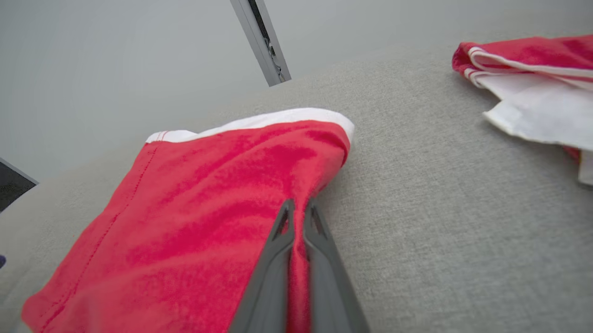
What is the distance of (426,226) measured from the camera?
121 mm

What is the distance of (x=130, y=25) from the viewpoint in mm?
526

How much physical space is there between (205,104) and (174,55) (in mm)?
140

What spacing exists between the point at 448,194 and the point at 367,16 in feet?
1.884

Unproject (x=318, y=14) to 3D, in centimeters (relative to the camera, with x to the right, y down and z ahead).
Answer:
(5.5, -39.7, 52.7)

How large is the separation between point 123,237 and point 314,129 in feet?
0.454

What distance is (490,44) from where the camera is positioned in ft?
0.558

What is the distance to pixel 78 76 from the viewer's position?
0.599 m

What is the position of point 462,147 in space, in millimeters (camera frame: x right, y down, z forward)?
(109, -24, 146)

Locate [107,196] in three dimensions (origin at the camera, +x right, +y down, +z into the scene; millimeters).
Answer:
(-218, 15, 263)

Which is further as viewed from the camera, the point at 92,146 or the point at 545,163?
the point at 92,146

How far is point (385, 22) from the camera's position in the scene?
1.764ft

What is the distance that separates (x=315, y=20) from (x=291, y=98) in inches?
15.23

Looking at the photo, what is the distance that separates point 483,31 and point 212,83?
59.1 cm

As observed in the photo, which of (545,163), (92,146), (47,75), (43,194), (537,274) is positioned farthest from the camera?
(92,146)

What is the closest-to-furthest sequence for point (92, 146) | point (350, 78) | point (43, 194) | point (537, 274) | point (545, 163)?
point (537, 274)
point (545, 163)
point (350, 78)
point (43, 194)
point (92, 146)

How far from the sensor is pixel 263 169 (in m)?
0.134

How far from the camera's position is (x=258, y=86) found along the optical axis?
25.09 inches

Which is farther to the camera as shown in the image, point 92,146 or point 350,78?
point 92,146

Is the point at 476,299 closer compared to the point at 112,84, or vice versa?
the point at 476,299

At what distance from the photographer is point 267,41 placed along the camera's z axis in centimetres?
57.7

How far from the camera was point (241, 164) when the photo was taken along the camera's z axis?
139 mm

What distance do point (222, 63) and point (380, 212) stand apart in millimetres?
616
